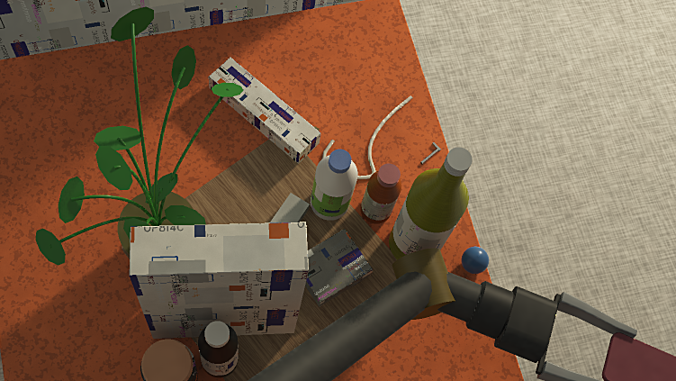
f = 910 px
The scene depth at the box at pixel 267,112 is 1359 millimetres.
The real-world distance between the spot at 326,164 and the box at pixel 267,112 is approximately 174 millimetres.
The distance between the lens and the jar at pixel 169,371 is 1141 millimetres.
Looking through the camera, the bottle at pixel 333,185 is about 1237 millimetres away.
